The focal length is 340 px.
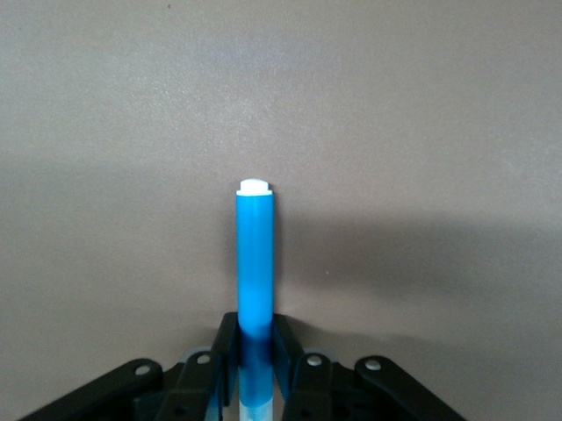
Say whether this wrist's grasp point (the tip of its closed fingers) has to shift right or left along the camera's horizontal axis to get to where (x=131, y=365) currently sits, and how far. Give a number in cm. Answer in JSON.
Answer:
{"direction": "left", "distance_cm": 4.0}

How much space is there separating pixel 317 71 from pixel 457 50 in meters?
0.057

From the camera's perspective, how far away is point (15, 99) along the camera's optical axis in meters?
0.159

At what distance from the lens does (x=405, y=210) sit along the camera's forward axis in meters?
0.146

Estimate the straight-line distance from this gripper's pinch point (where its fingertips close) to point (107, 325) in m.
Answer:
0.076

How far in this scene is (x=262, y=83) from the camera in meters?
0.147

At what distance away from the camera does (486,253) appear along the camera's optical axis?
0.474ft

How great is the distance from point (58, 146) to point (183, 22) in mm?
83

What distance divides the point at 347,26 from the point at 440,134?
0.060 m

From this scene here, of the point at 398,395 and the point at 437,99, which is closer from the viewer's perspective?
the point at 398,395

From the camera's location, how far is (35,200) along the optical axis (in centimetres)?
16.3

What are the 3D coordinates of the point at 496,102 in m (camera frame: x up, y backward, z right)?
(0.045, -0.138, 0.088)

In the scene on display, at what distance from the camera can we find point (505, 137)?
0.139m

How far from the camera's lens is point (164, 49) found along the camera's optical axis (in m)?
0.150

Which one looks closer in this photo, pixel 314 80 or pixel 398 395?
pixel 398 395

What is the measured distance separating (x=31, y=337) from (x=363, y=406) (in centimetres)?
16.8

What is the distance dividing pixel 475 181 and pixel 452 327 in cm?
6.5

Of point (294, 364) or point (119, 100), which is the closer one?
point (294, 364)

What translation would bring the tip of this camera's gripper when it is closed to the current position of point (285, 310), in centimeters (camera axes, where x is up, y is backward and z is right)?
(1.5, 0.8, 1.2)

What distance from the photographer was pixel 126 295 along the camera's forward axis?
16.3cm

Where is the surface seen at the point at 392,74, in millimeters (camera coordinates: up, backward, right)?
(57, -141, 46)

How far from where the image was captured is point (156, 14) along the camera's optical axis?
0.149 meters

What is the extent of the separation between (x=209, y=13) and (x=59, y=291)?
15.0 centimetres

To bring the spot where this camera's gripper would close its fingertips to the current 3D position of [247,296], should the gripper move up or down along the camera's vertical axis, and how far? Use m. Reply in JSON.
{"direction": "up", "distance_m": 0.024}

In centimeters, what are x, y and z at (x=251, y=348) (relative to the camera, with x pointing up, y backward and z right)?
(-5.8, -14.4, -1.3)
